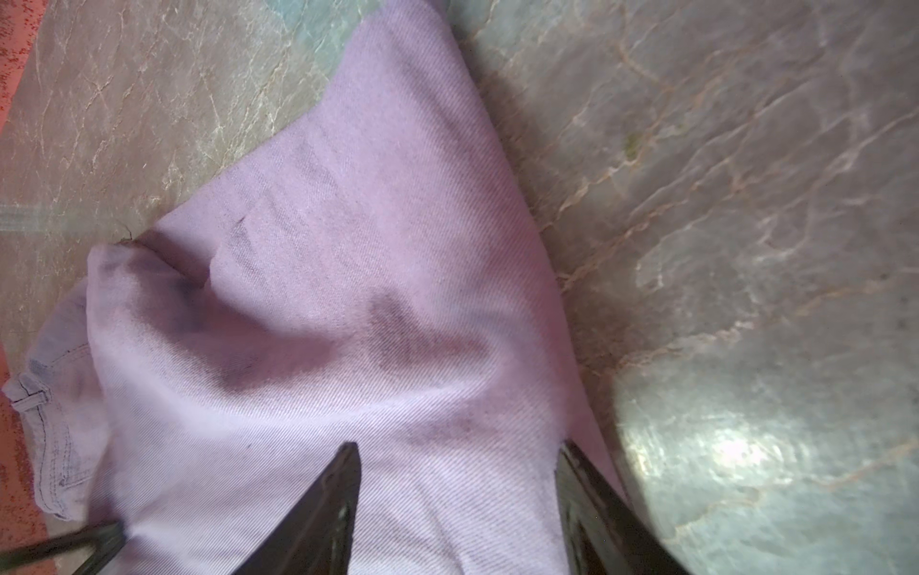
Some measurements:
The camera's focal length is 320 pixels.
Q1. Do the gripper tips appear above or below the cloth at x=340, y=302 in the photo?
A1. below

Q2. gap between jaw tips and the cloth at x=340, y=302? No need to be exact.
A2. 9 cm

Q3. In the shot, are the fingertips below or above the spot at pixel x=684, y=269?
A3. below

